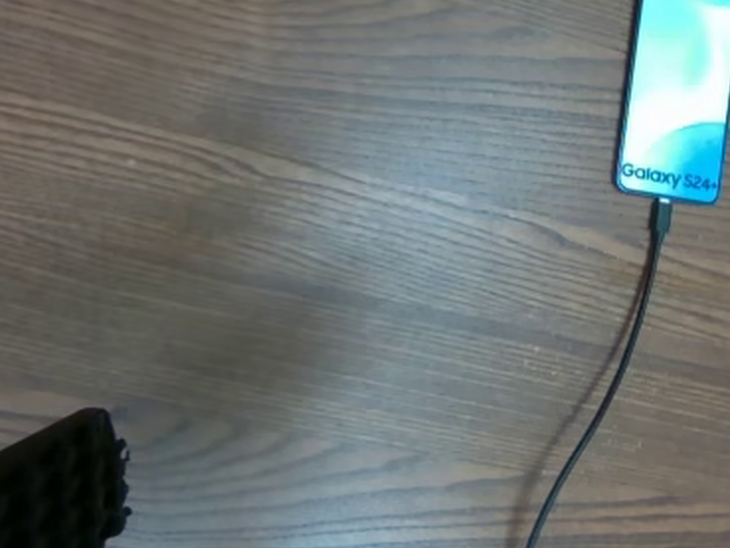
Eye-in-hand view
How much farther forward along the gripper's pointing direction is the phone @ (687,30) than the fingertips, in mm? 373
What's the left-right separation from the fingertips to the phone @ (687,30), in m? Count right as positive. 0.173
